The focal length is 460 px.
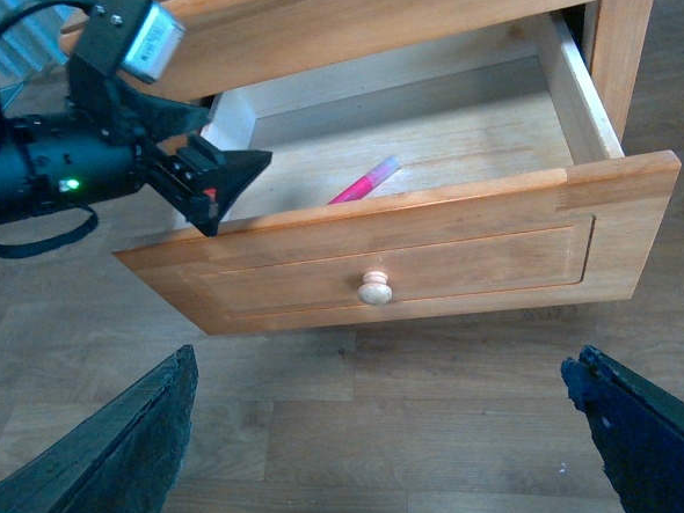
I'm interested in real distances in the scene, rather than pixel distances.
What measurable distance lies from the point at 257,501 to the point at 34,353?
23.27 inches

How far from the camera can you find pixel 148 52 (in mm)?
244

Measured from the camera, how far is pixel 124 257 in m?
0.343

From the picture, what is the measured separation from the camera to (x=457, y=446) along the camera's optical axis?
57.2 centimetres

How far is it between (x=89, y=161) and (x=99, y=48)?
62mm

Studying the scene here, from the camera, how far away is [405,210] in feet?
0.918

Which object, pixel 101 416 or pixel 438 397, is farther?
pixel 438 397

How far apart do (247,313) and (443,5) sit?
0.956 ft

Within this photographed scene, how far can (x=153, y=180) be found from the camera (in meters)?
0.285

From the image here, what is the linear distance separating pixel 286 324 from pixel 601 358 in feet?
1.120

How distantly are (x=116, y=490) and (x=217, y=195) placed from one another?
247mm

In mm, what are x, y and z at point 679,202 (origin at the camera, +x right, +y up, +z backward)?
(489, 79, -663)

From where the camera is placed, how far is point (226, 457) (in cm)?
65.6

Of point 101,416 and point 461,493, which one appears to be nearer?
point 101,416

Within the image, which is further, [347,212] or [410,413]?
[410,413]

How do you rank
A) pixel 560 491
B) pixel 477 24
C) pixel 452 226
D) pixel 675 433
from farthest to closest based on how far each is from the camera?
pixel 560 491
pixel 477 24
pixel 452 226
pixel 675 433

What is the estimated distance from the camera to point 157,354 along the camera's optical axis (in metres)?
0.803

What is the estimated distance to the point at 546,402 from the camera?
56.9 centimetres

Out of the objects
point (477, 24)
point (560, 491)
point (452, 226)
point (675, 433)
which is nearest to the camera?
point (675, 433)

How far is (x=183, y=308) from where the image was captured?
0.404 metres

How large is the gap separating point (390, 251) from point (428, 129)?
0.211 meters

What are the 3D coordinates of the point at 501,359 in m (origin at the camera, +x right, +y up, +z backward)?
(0.213, -0.138, -0.616)

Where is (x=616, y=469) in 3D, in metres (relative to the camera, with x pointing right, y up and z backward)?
(0.052, -0.040, -0.087)
